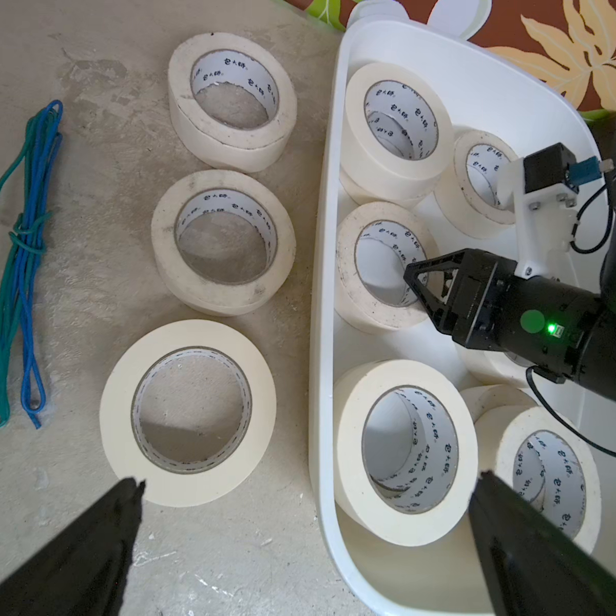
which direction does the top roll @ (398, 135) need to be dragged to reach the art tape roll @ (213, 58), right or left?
left
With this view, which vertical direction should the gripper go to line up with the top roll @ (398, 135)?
up
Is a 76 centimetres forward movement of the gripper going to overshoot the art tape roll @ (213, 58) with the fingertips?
yes
